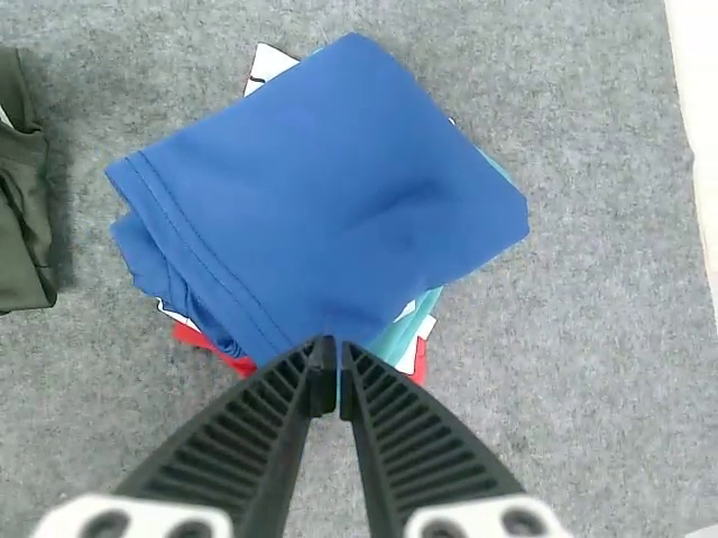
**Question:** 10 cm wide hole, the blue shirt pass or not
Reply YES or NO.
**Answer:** NO

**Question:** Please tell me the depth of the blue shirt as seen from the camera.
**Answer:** 24.7 cm

